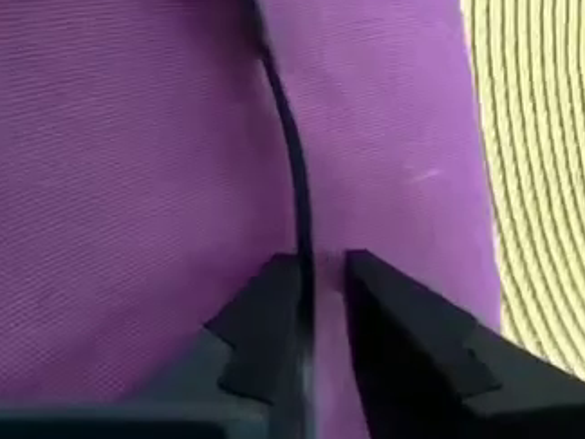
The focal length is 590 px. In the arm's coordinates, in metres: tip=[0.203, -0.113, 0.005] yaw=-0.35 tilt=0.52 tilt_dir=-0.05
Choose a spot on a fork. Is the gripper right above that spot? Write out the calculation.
Fork: pixel (300, 194)
Spot straight below the gripper: (302, 261)
Offset right in the picture ≈ -0.002 m
Offset up in the picture ≈ 0.014 m
Picture right, in the arm's axes = (cos(yaw), sin(yaw)) = (cos(-0.35), sin(-0.35)) = (0.939, -0.343)
Picture up, in the arm's axes = (-sin(yaw), cos(yaw)) = (0.343, 0.939)
Move = offset right × picture right + offset up × picture up = -0.002 × (0.939, -0.343) + 0.014 × (0.343, 0.939) = (0.003, 0.014) m
Target = tip + move = (0.203, -0.113) + (0.003, 0.014) = (0.206, -0.099) m
Distance to move = √(0.003² + 0.014²) = 0.014 m
Lined up (within 0.02 m)? 0.014 < 0.02, so yes
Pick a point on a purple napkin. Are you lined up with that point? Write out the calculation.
Purple napkin: pixel (17, 114)
Spot straight below the gripper: (302, 261)
Offset right in the picture ≈ -0.050 m
Offset up in the picture ≈ 0.031 m
Picture right, in the arm's axes = (cos(yaw), sin(yaw)) = (cos(-0.35), sin(-0.35)) = (0.939, -0.343)
Picture up, in the arm's axes = (-sin(yaw), cos(yaw)) = (0.343, 0.939)
Move = offset right × picture right + offset up × picture up = -0.050 × (0.939, -0.343) + 0.031 × (0.343, 0.939) = (-0.036, 0.046) m
Target = tip + move = (0.203, -0.113) + (-0.036, 0.046) = (0.167, -0.067) m
Distance to move = √((-0.036)² + 0.046²) = 0.058 m
Lined up (within 0.02 m)? 0.058 ≥ 0.02, so no
